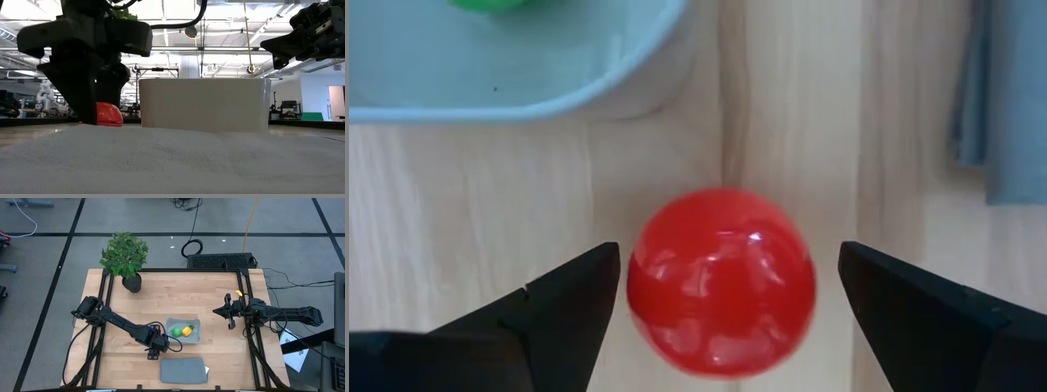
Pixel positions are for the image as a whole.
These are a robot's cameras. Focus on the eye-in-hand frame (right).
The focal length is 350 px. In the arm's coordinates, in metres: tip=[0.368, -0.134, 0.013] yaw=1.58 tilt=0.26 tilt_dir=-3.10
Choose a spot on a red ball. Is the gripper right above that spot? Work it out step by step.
Red ball: pixel (722, 281)
Spot straight below the gripper: (733, 260)
Error right in the image ≈ -0.004 m
Error up in the image ≈ 0.001 m
Image right, in the arm's axes = (cos(yaw), sin(yaw)) = (cos(1.58), sin(1.58)) = (-0.009, 1.000)
Image up, in the arm's axes = (-sin(yaw), cos(yaw)) = (-1.000, -0.009)
Move = error right × image right + error up × image up = -0.004 × (-0.009, 1.000) + 0.001 × (-1.000, -0.009) = (-0.001, -0.004) m
New position = tip + move = (0.368, -0.134) + (-0.001, -0.004) = (0.367, -0.138) m
Length of the move = √((-0.001)² + (-0.004)²) = 0.004 m
Lined up (within 0.02 m)? 0.004 < 0.02, so yes
